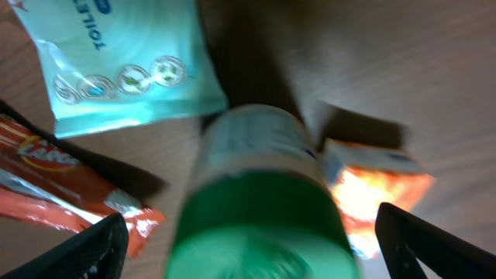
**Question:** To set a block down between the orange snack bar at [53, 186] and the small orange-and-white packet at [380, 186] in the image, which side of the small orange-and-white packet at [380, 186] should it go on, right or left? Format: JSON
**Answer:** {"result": "left"}

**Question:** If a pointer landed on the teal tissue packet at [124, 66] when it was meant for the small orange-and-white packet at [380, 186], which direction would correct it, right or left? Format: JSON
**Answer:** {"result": "right"}

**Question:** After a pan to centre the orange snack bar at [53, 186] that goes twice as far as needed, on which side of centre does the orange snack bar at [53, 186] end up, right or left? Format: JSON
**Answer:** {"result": "right"}

